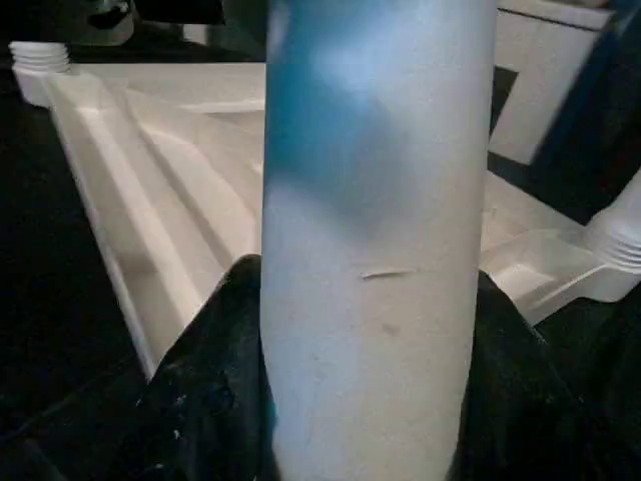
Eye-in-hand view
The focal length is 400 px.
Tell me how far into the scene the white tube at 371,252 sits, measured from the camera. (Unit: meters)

Around 0.07 meters.

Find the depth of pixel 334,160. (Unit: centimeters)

7 centimeters or so.

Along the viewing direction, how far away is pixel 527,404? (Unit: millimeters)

64 millimeters.

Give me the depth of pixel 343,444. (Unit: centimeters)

Roughly 7 centimeters.

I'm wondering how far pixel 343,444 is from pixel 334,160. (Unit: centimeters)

They're about 5 centimeters apart.

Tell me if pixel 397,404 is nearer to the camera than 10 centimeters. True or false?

true

